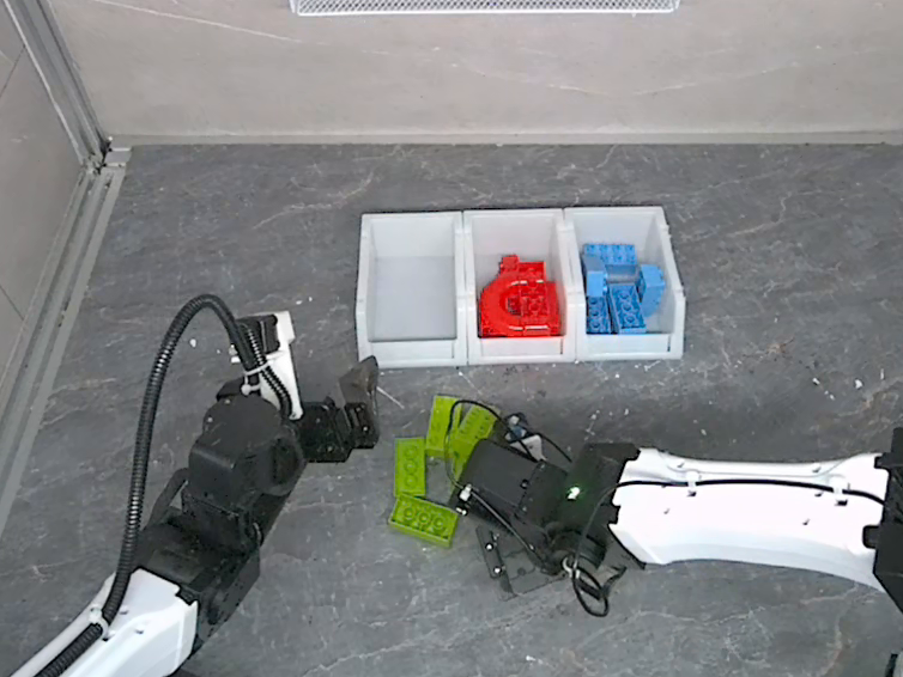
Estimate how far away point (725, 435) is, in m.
0.95
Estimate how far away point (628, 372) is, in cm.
100.0
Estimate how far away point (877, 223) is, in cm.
115.2
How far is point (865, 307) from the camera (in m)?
1.06
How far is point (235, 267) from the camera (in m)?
1.10
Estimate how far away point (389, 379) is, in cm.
99.4
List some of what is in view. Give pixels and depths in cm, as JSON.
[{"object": "red arch lego", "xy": [519, 299], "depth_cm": 101.5}, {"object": "blue lego in bin", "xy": [600, 313], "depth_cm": 102.1}, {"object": "green lego brick", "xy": [420, 516], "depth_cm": 87.2}]
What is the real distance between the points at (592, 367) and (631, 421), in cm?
7.7
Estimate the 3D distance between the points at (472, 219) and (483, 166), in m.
0.18
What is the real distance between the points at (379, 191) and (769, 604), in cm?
67.5
